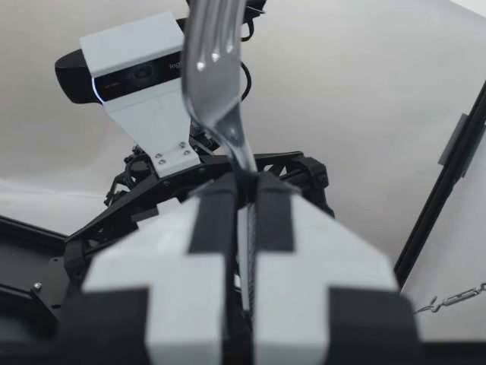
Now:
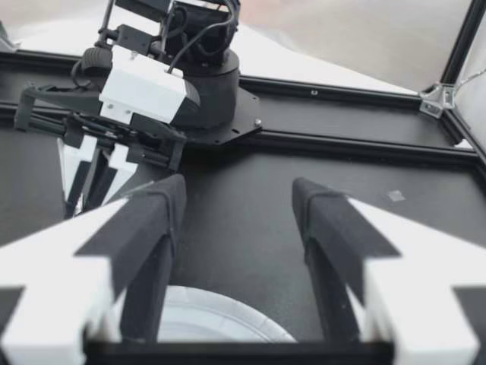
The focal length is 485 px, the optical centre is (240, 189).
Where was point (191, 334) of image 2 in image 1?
out of view
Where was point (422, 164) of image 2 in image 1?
out of view
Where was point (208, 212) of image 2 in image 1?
out of view
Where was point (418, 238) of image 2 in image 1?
on the gripper
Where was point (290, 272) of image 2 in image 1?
out of view
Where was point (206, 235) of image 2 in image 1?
out of view
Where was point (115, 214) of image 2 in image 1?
on the gripper
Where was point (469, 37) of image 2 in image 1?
[404, 275]
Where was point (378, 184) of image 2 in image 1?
out of view
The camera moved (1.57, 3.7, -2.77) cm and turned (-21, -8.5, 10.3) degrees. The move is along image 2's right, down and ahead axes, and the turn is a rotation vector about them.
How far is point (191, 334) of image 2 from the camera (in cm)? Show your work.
Match in image 1: out of view, so can't triangulate
Depth: about 40.4 cm
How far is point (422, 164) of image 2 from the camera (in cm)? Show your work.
Match in image 1: out of view, so can't triangulate
Depth: about 70.5 cm
